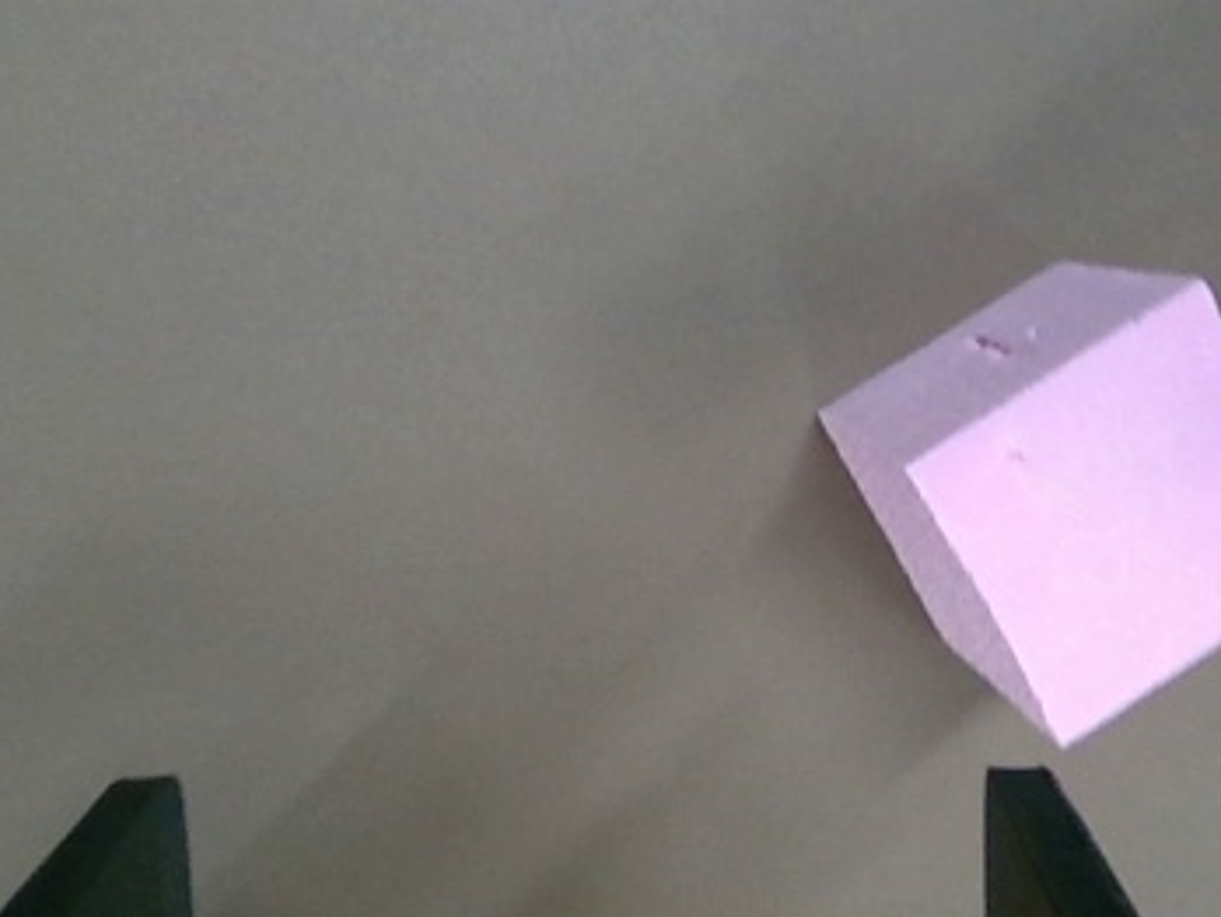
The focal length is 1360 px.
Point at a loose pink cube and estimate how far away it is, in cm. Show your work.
Pixel: (1089, 498)
Opposite edges: (980, 312), (1198, 659)
Span in pixels = sqrt((1198 - 980)^2 + (659 - 312)^2) = 410 px
Physical span: about 7.8 cm
Distance from the camera = focal length * physical span / span in pixels = 1360 * 7.8 / 410 = 25.9 cm
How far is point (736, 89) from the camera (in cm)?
28.0
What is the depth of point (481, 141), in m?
0.274
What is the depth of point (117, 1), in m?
0.261
